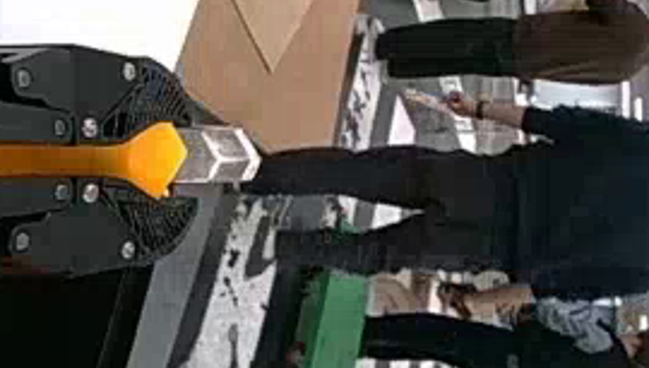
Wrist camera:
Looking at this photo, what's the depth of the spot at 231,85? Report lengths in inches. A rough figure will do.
74 inches

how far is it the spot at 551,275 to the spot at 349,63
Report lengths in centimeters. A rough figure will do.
164 centimeters

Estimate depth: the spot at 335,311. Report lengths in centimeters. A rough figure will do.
247 centimeters

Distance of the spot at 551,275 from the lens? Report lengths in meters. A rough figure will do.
1.83 meters

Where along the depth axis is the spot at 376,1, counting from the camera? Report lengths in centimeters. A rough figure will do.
325 centimeters

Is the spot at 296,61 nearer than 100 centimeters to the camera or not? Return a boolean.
false

